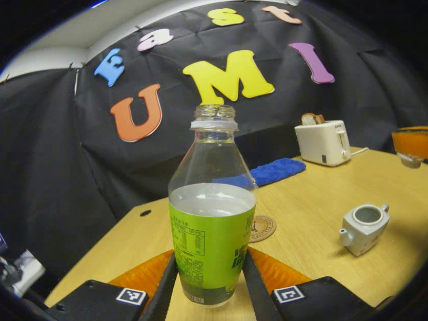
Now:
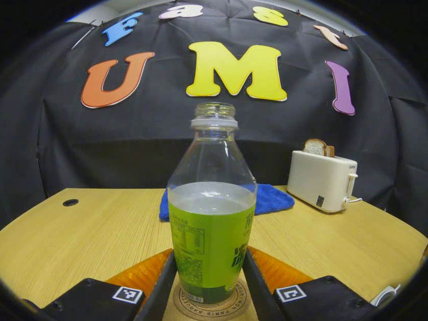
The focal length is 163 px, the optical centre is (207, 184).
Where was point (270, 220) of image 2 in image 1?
[290, 183]
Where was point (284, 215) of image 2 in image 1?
[300, 176]
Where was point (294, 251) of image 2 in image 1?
[307, 193]
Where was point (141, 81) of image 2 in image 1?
[163, 111]
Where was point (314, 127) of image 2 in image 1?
[305, 103]
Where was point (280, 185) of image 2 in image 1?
[297, 155]
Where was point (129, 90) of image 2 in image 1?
[157, 120]
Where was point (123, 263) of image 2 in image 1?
hidden
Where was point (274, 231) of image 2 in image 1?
[294, 186]
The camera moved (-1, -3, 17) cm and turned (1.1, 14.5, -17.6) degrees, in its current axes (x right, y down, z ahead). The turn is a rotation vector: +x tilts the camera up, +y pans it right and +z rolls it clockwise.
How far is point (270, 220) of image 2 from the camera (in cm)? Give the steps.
Match in image 1: (290, 183)
Lens distortion: too large to triangulate
Depth by eye ≈ 31.3 cm
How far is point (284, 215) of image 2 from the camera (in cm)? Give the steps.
Match in image 1: (300, 176)
Lens distortion: too large to triangulate
Depth by eye ≈ 33.3 cm
